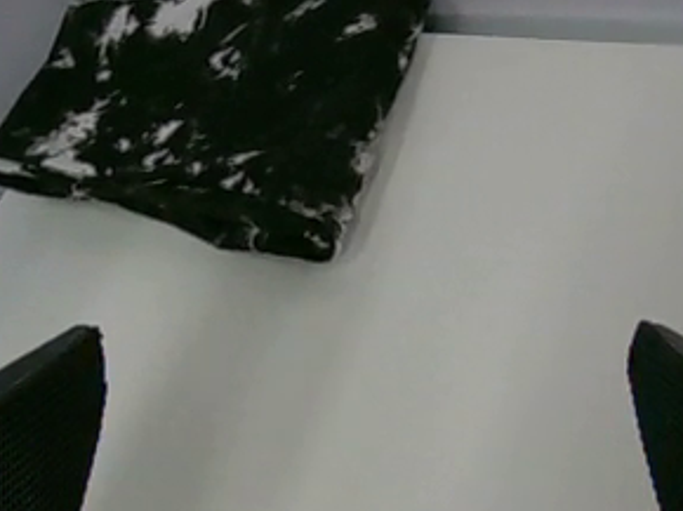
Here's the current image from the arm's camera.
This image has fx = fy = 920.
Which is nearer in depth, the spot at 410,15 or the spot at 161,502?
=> the spot at 161,502
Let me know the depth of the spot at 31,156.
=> 727 millimeters
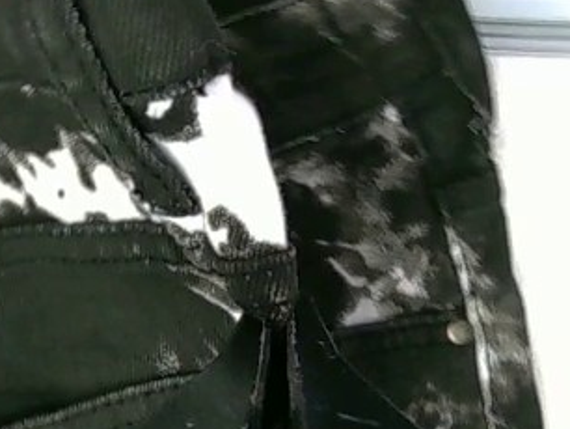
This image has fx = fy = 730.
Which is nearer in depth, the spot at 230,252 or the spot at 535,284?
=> the spot at 230,252
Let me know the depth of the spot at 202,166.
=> 128 millimeters
